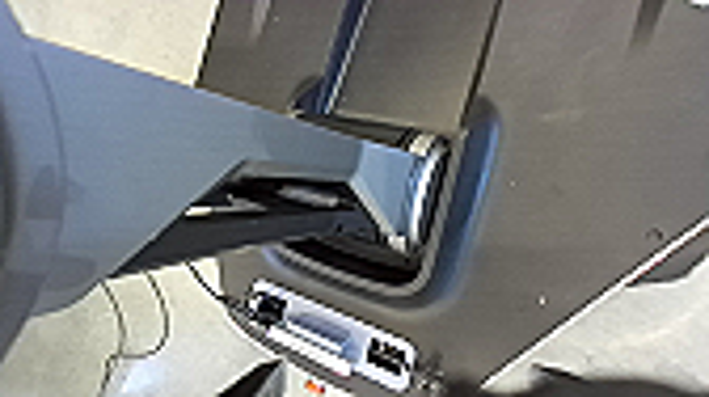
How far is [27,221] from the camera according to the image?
10.2cm

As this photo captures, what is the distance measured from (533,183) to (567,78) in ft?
0.350

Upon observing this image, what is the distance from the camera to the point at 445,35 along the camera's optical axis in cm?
45.8

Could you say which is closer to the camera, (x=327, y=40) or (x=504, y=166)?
(x=504, y=166)

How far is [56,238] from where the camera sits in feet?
0.365

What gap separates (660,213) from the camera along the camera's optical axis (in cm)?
32.6

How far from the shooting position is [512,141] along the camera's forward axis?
375mm

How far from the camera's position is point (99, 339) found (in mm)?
1178

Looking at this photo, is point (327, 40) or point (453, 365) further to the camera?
point (327, 40)

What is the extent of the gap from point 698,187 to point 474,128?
0.187 metres

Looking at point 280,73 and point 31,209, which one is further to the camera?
point 280,73

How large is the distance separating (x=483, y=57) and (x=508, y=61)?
3.6 cm

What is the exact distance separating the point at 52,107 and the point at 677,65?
0.441 metres

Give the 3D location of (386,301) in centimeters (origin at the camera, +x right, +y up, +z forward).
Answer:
(3.5, -11.3, 41.6)

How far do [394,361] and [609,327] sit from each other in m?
0.394

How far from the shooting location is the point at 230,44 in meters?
0.560

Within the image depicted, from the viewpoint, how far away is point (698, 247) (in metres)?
0.329

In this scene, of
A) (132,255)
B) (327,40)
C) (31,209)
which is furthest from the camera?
(327,40)

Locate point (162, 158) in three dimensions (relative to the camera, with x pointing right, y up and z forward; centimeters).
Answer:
(-7.2, 1.5, 14.3)

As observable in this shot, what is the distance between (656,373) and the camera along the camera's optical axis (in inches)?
21.54

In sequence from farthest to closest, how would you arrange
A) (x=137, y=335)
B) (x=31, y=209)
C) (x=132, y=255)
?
(x=137, y=335) > (x=132, y=255) > (x=31, y=209)

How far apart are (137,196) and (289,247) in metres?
0.334

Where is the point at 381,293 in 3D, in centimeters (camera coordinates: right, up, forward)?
(3.0, -10.3, 41.2)
